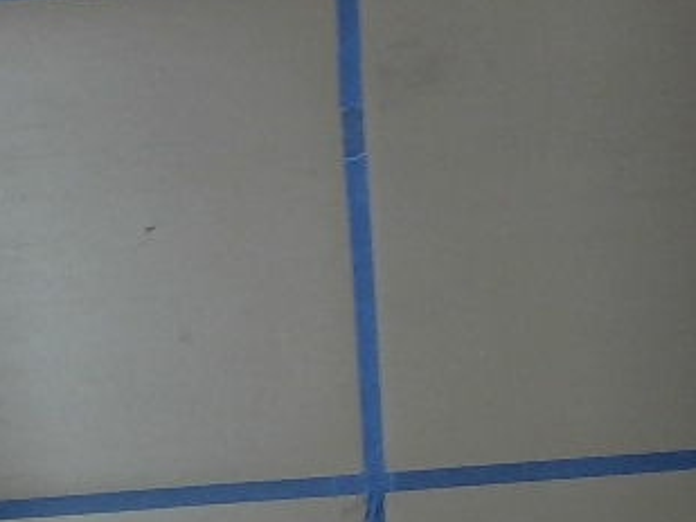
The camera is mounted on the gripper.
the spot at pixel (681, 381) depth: 488 millimeters
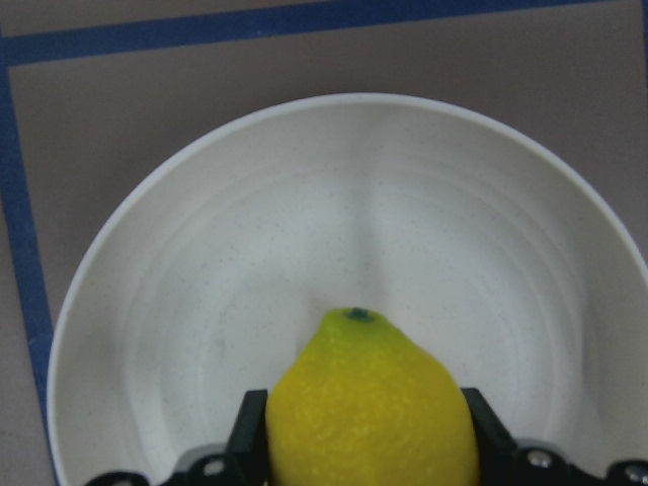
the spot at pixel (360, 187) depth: 162 millimeters
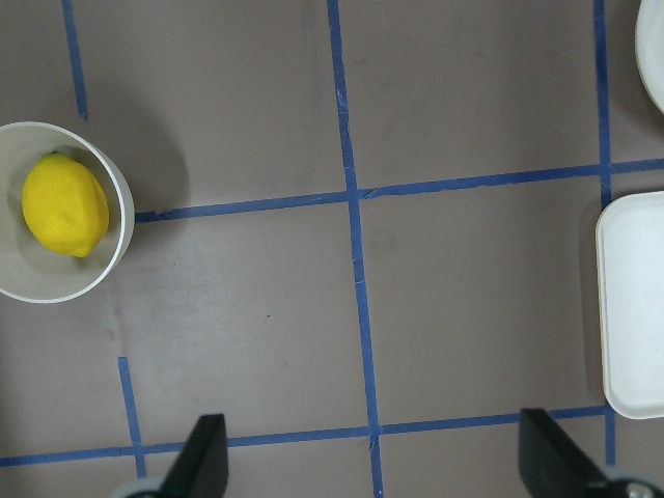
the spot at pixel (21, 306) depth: 486 millimeters
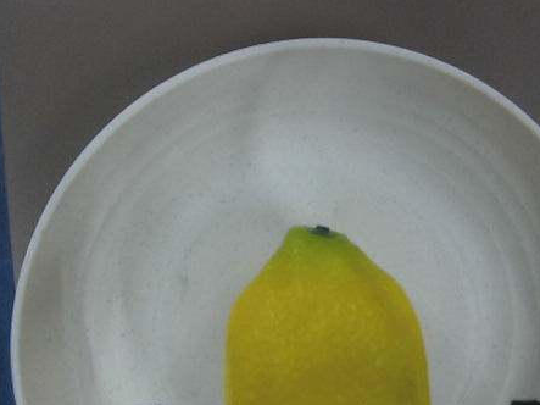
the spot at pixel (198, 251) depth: 199 millimeters
